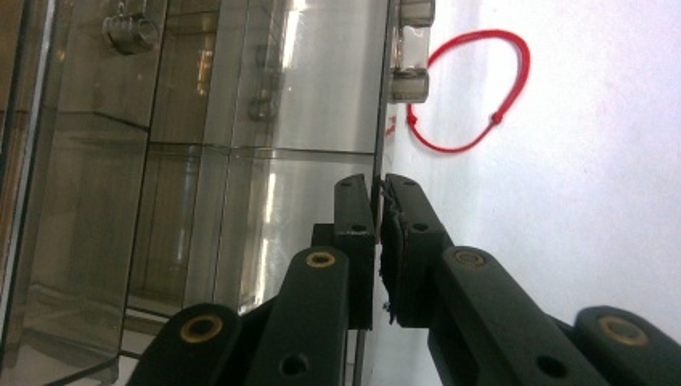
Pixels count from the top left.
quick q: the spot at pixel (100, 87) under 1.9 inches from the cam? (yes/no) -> no
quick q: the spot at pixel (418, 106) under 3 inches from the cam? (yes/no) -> no
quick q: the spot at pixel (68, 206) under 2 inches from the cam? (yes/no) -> no
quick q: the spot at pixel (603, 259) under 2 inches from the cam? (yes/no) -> no
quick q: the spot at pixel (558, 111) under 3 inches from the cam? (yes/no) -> no
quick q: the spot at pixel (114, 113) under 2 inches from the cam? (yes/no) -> no
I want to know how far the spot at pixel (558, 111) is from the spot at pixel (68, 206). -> Just about 6.7 inches.
